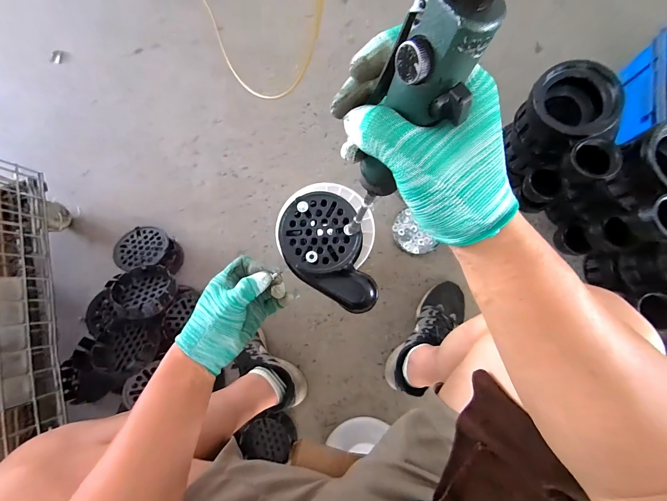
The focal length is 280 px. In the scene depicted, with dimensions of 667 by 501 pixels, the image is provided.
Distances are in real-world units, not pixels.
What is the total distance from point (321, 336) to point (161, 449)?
0.495 meters

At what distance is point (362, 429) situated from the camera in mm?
762

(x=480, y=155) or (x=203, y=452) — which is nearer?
(x=480, y=155)

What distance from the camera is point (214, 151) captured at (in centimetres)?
81.5

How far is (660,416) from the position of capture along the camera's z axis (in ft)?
0.590

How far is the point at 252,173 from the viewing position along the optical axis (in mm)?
820

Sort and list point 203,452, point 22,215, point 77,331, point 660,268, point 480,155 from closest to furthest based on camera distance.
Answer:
point 480,155 < point 203,452 < point 660,268 < point 22,215 < point 77,331

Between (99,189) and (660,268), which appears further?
(99,189)

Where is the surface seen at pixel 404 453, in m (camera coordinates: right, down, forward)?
(0.099, 0.282, 0.395)

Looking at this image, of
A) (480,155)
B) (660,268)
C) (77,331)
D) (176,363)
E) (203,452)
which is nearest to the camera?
(480,155)

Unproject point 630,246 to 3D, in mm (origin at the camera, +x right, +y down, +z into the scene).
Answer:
(524, -8, 501)

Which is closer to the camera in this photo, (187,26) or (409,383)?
(409,383)

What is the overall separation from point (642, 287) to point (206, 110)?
3.668ft

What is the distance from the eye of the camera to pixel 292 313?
30.01 inches

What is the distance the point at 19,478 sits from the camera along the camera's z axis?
10.91 inches

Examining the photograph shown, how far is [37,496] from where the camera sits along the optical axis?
279 millimetres

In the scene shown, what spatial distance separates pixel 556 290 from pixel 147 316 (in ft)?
2.418

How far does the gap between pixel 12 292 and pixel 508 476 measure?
868 mm

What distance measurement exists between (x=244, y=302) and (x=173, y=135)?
2.376ft

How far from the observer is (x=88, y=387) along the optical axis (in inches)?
28.95

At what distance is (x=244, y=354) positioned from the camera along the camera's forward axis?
64.9cm

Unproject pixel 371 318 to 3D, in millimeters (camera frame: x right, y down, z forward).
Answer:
(97, 174, 724)

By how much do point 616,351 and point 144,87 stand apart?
3.703 feet
